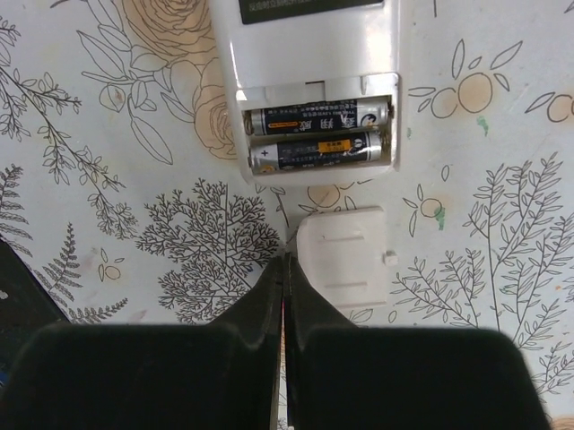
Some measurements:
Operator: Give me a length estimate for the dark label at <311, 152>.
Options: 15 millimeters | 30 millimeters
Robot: 30 millimeters
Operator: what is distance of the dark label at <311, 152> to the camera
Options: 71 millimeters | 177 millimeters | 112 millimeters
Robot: 112 millimeters
